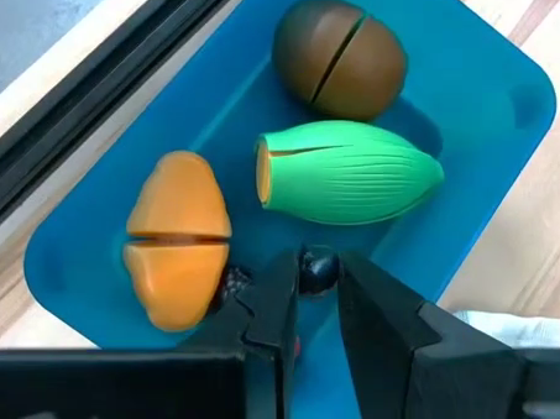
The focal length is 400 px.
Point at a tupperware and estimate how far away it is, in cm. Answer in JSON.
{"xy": [482, 110], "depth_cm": 19.4}
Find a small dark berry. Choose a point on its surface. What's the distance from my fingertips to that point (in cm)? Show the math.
Where the fingertips would meet: at (323, 270), depth ≈ 11.0 cm
Small dark berry: at (317, 268), depth ≈ 10.0 cm
Forward = object depth - fingertip depth = 10.0 - 11.0 = -1.0 cm
Right of the fingertips ≈ -0.3 cm
Down from the fingertips ≈ -0.2 cm
Total distance = √(forward² + right² + down²) = √((-1.0)² + (-0.3)² + (-0.2)²) = 1.1 cm
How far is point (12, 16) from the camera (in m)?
1.013
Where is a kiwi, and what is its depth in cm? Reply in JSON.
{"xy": [339, 58], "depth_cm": 17.4}
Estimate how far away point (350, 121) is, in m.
0.183
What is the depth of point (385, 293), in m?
0.078
